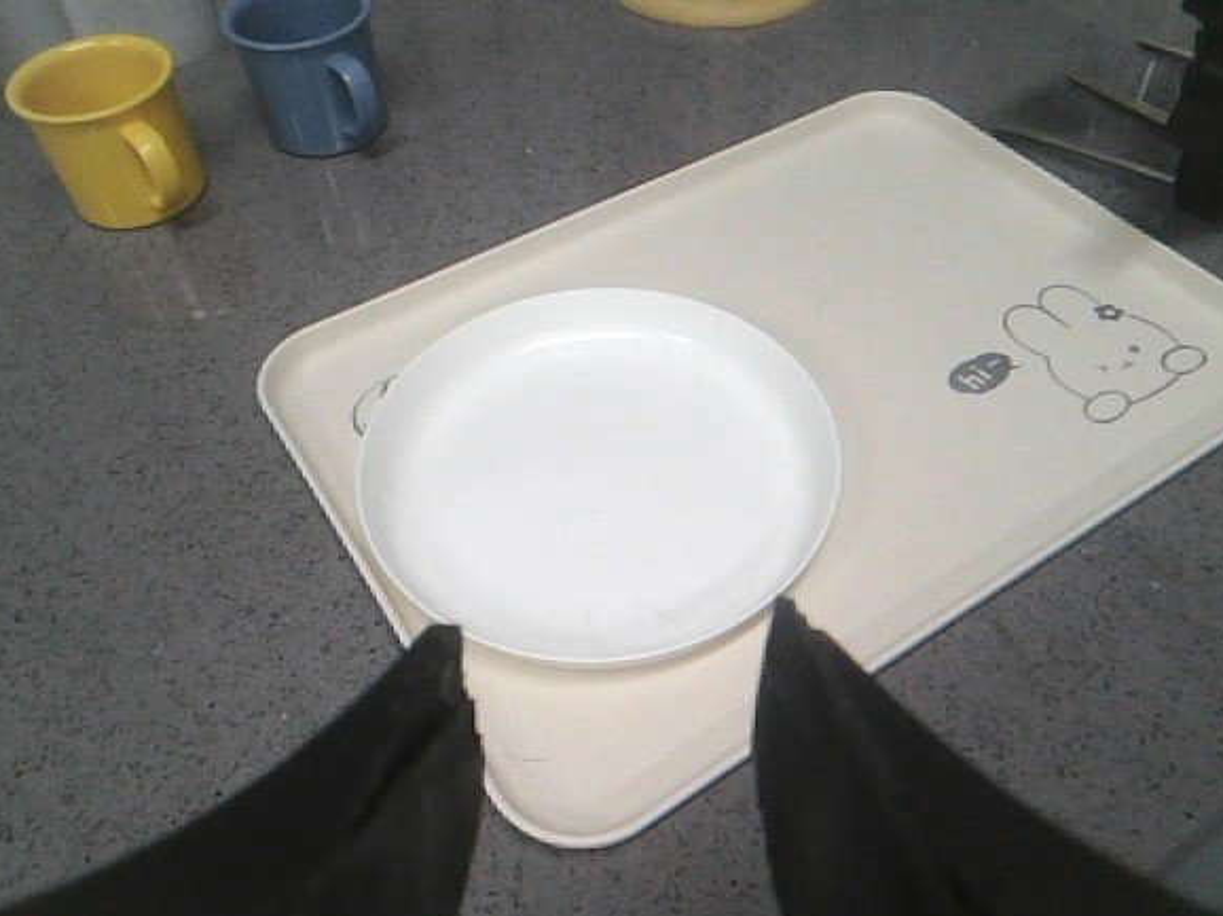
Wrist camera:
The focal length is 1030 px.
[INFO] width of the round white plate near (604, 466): 7.1 inches
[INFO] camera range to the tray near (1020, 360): 17.4 inches
